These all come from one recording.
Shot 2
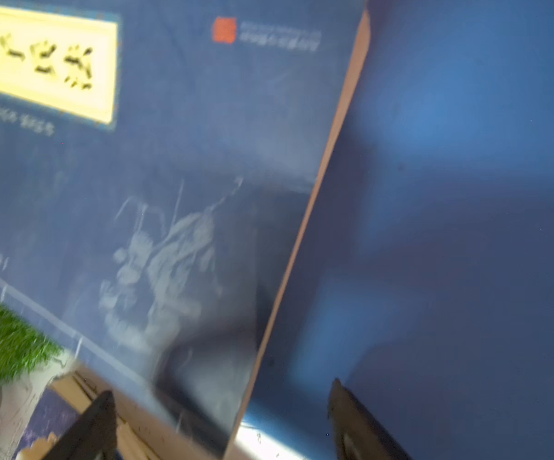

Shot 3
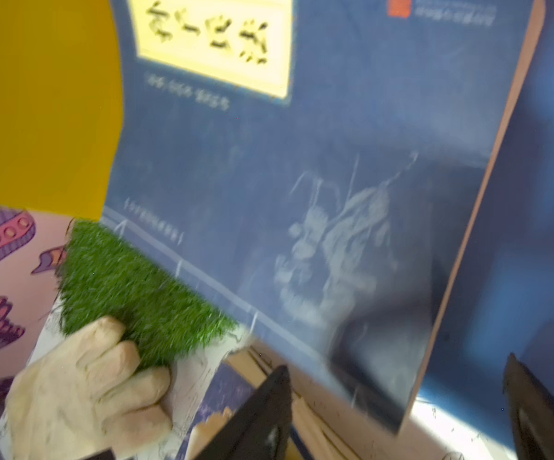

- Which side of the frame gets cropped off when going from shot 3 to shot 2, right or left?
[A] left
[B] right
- A
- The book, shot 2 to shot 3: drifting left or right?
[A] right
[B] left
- A
